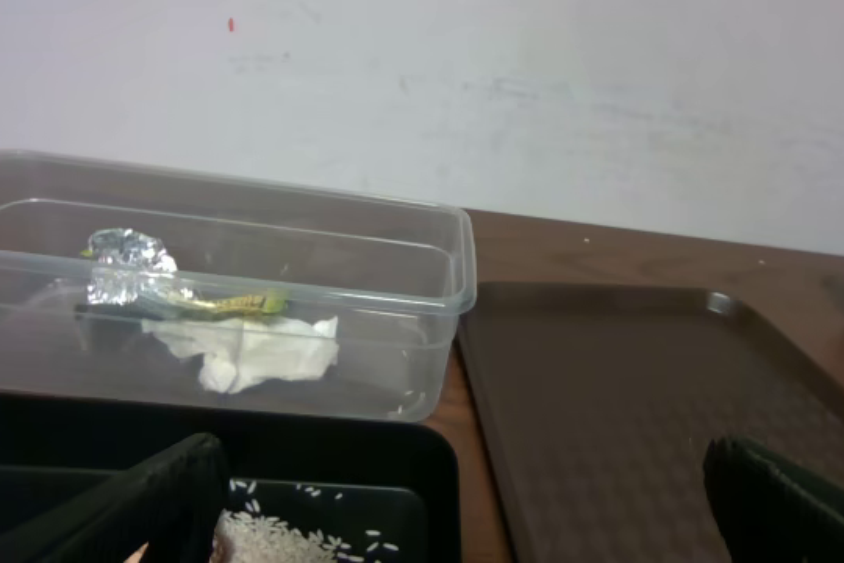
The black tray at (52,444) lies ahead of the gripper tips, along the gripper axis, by 0.117m.
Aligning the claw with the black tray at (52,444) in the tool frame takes 0.207m left and 0.110m down.
